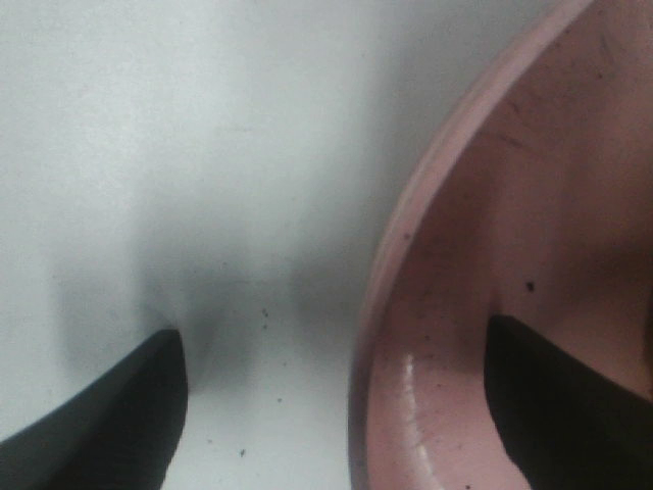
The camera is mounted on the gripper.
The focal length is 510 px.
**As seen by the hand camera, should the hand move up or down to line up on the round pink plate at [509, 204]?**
Up.

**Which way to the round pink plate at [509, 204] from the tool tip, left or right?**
Right.

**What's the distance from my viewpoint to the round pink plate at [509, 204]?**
Around 111 mm.

